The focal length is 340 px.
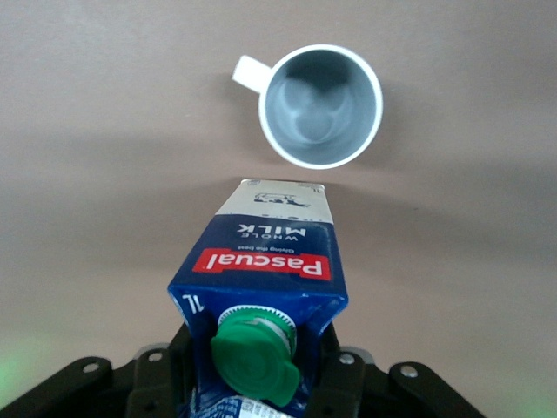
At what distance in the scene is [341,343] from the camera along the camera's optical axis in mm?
401

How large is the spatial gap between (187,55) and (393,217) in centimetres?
25.5

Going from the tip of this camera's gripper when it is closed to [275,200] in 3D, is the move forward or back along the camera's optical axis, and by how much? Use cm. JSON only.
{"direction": "forward", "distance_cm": 6.4}

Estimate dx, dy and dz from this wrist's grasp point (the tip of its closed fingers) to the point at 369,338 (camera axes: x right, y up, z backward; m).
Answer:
(0.115, -0.087, -0.234)

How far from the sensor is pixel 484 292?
0.369 metres

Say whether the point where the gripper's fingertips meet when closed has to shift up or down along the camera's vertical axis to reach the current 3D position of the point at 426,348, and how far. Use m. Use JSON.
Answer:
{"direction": "down", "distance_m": 0.099}

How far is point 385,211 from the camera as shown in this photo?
0.346m

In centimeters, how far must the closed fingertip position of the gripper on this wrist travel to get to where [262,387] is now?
4.5

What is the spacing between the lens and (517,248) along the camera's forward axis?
35.1 centimetres

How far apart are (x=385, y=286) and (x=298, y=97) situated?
0.221 m

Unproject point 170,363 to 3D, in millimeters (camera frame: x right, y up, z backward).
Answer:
(-37, -50, -111)

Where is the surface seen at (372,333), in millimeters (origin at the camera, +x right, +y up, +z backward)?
(108, -142, -396)

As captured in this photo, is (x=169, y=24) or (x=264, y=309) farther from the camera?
(x=169, y=24)

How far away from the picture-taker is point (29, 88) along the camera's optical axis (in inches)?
12.88

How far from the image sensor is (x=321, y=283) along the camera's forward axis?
0.126 m

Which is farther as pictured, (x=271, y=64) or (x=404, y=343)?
(x=404, y=343)

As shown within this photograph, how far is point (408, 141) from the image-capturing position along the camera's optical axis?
323mm

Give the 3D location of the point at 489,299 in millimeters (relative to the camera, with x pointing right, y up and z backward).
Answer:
(232, -96, -372)

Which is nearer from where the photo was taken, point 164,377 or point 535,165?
point 164,377

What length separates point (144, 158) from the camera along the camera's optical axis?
34.4 centimetres

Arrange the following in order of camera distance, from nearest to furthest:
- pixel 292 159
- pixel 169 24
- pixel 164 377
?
pixel 164 377, pixel 292 159, pixel 169 24

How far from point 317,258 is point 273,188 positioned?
0.125m

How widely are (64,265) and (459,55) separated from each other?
1.532 ft

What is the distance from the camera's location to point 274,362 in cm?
11.5

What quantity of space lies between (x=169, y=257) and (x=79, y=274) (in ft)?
0.373

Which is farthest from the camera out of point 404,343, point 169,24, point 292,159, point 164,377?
point 404,343

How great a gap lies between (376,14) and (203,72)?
0.163m
